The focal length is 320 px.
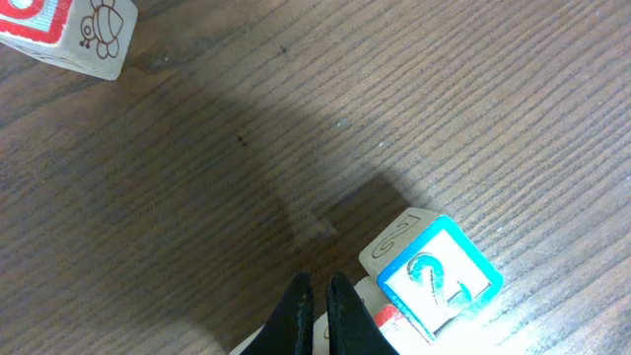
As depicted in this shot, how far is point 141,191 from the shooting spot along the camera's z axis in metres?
0.118

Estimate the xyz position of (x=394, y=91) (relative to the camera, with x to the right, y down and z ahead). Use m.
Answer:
(0.030, -0.034, 0.126)

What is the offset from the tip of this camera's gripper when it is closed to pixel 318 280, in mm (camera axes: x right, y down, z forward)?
(1, 5, 26)

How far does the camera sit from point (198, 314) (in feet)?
0.389

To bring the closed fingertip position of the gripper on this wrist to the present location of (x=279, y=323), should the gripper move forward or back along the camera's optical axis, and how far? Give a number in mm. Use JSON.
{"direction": "back", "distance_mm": 29}

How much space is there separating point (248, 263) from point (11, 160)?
95mm

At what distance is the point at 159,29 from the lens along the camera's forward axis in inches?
4.74

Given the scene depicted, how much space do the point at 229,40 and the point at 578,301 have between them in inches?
6.80

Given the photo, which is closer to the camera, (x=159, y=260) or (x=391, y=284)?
(x=391, y=284)

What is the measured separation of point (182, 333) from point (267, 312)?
1.27 inches

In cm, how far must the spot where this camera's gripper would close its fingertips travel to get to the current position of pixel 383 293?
2.1

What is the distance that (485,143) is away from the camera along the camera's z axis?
0.127 meters

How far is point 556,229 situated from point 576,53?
2.87 inches

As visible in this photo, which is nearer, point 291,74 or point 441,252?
point 441,252

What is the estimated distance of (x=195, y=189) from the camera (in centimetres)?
12.0

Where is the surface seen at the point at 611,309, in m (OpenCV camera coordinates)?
(0.119, 0.053, 0.129)

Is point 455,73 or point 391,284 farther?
point 455,73

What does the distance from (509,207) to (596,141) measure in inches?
1.85

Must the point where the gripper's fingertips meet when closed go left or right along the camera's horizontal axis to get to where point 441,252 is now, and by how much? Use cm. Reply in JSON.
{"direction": "right", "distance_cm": 3.7}

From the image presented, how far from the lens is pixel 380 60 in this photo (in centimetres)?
12.6

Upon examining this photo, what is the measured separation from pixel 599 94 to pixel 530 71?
3.1cm

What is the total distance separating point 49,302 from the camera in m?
0.115

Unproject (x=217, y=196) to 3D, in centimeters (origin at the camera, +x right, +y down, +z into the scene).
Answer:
(-3.8, 0.7, 12.0)

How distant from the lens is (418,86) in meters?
0.126

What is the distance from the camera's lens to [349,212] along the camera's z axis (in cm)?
12.3
